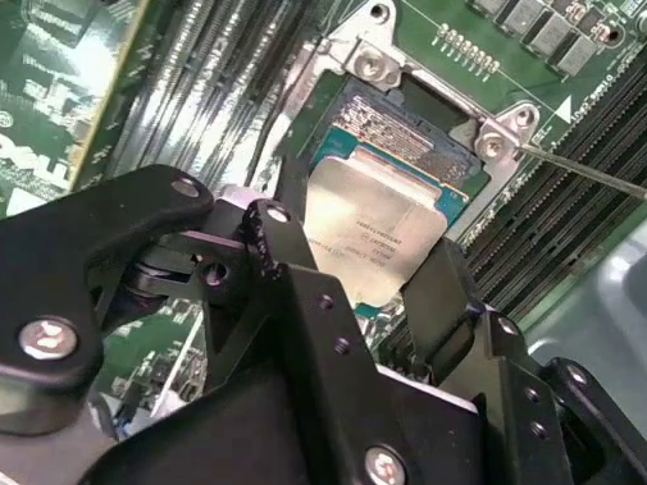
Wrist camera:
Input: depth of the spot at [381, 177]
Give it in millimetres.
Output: It's about 141 millimetres away.
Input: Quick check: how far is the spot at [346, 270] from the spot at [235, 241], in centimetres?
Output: Best guess: 5.4 centimetres.
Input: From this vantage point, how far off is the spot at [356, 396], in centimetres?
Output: Roughly 6.9 centimetres.
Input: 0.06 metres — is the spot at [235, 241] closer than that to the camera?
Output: no
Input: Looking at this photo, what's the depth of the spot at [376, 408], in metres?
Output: Roughly 0.069 metres from the viewpoint.
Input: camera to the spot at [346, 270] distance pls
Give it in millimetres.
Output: It's roughly 155 millimetres from the lens.
